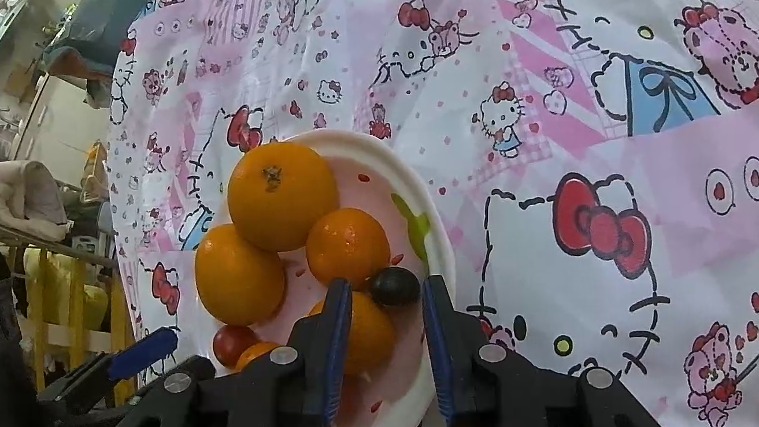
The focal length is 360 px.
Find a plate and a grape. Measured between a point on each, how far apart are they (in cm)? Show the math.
Plate: at (440, 241), depth ≈ 14.5 cm
Grape: at (395, 286), depth ≈ 15.6 cm
Offset across the image ≈ 2.8 cm
Depth offset = 15.6 − 14.5 = 1.1 cm
Straight-line distance = √(offset across the image² + depth offset²) = √(2.8² + 1.1²) = 3.0 cm
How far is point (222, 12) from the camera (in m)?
0.340
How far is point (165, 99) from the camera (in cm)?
35.0
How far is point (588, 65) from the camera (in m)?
0.141
